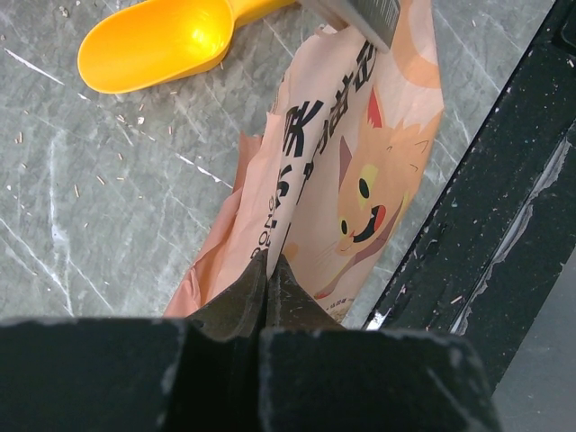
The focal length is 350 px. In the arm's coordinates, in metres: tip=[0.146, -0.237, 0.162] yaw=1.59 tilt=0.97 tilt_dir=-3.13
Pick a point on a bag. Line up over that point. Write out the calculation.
Bag: pixel (327, 184)
Where the gripper would land: (278, 255)
Error right in the picture ~ 0.024 m
Error up in the picture ~ 0.035 m
Picture right, in the arm's axes = (cos(yaw), sin(yaw)) = (cos(1.59), sin(1.59)) = (-0.019, 1.000)
Picture up, in the arm's axes = (-sin(yaw), cos(yaw)) = (-1.000, -0.019)
Move = error right * picture right + error up * picture up = 0.024 * (-0.019, 1.000) + 0.035 * (-1.000, -0.019) = (-0.035, 0.023) m
Goal = tip + move = (0.146, -0.237) + (-0.035, 0.023) = (0.111, -0.214) m
Length of the move = sqrt((-0.035)**2 + 0.023**2) = 0.042 m
Lined up before the move (within 0.02 m)? 0.042 >= 0.02, so no
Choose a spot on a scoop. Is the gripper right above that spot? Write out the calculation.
Scoop: pixel (153, 42)
Where the gripper would land: (278, 255)
Error right in the picture ~ -0.100 m
Error up in the picture ~ 0.164 m
Picture right, in the arm's axes = (cos(yaw), sin(yaw)) = (cos(1.59), sin(1.59)) = (-0.019, 1.000)
Picture up, in the arm's axes = (-sin(yaw), cos(yaw)) = (-1.000, -0.019)
Move = error right * picture right + error up * picture up = -0.100 * (-0.019, 1.000) + 0.164 * (-1.000, -0.019) = (-0.162, -0.103) m
Goal = tip + move = (0.146, -0.237) + (-0.162, -0.103) = (-0.016, -0.340) m
Length of the move = sqrt((-0.162)**2 + (-0.103)**2) = 0.192 m
Lined up (within 0.02 m)? 0.192 >= 0.02, so no
